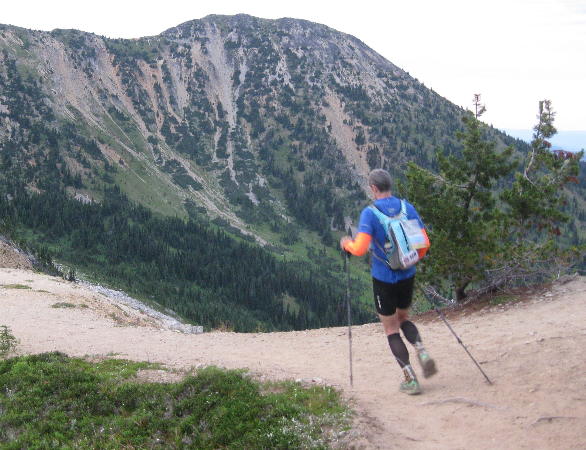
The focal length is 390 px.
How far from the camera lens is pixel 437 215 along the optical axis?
1277cm

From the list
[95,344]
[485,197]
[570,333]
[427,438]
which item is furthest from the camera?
[485,197]

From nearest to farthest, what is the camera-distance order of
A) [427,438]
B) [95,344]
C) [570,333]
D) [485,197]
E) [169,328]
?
[427,438]
[570,333]
[95,344]
[485,197]
[169,328]

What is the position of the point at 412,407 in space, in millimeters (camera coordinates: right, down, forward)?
(1666, 2544, 5449)

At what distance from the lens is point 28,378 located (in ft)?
22.5

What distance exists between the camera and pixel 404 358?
19.1ft

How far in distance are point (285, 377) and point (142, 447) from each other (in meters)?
2.64

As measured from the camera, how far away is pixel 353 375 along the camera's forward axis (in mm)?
7387

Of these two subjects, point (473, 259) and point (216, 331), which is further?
point (216, 331)

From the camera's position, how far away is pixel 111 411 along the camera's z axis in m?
6.02

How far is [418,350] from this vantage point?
584cm

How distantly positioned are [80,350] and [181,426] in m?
6.05

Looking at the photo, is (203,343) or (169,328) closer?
(203,343)

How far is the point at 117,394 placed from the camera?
6.26 m

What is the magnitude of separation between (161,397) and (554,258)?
11.2m

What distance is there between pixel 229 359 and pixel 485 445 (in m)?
5.94

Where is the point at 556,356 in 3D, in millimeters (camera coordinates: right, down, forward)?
(4261, 2124, 6320)

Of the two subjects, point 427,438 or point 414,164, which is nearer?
point 427,438

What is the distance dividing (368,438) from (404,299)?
2.04 meters

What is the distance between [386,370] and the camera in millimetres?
7430

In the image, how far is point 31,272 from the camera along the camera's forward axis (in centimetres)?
2239

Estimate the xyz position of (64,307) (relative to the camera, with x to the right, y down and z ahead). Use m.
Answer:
(-8.88, 3.20, 15.20)

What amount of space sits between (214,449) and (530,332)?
6557 mm
